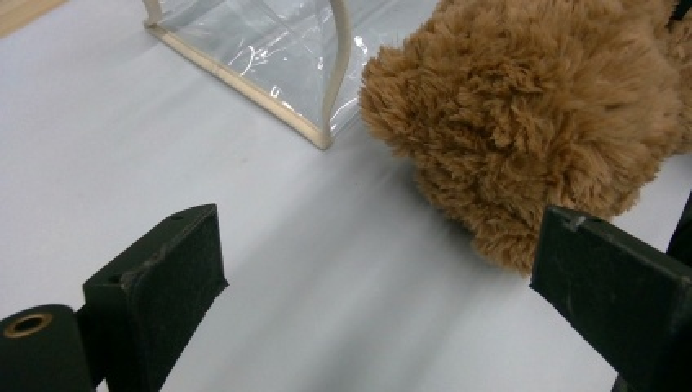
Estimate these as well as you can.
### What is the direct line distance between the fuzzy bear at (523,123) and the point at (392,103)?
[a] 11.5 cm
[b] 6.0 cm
[b]

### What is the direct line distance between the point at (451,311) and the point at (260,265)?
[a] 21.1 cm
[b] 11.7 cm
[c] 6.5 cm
[b]

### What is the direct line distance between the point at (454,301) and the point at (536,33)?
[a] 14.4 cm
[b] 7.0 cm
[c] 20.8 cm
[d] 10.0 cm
[a]

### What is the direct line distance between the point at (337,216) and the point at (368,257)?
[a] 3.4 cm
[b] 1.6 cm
[a]

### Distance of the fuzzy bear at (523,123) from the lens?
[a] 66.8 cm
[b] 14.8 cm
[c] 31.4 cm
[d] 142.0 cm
[b]

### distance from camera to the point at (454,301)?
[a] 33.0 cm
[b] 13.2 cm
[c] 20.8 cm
[c]

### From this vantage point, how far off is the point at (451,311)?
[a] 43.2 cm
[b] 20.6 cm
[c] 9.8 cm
[b]

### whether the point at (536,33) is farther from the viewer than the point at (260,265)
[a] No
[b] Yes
[a]

